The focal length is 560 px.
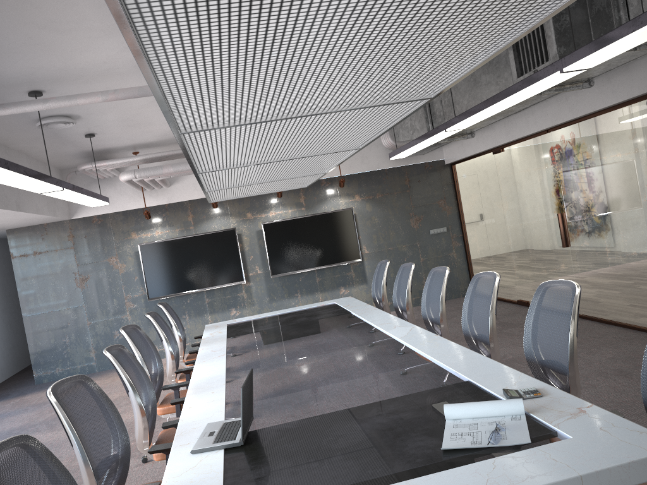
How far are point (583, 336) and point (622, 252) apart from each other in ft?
3.34

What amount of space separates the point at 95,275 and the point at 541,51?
24.5ft

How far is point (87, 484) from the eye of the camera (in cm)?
272

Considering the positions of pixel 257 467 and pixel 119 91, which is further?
pixel 119 91

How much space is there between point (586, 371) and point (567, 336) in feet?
7.92

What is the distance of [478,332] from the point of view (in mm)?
4182

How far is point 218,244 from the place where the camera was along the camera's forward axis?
9.39 meters

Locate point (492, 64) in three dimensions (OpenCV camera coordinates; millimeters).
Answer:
(1840, -1943, 6099)

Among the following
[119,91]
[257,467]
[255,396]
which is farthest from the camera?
[119,91]

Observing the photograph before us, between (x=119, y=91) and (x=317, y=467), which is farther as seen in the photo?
(x=119, y=91)

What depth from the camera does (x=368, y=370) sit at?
3662mm

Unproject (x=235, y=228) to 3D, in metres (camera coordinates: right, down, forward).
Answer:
(-1.48, -0.24, 9.44)

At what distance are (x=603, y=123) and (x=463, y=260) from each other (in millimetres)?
4477

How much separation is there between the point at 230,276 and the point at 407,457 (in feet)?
24.3

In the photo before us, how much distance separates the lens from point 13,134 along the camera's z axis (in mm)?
6354

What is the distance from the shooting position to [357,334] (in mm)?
4867

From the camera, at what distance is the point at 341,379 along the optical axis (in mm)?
3551

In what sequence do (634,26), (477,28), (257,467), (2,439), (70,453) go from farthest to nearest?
1. (2,439)
2. (70,453)
3. (634,26)
4. (257,467)
5. (477,28)

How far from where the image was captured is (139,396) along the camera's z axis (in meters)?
3.62

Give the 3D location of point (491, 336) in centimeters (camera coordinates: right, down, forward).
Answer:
(120, 67, 399)

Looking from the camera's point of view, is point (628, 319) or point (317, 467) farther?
point (628, 319)

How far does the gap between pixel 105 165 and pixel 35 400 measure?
3468 millimetres

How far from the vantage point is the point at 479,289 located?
13.9 ft
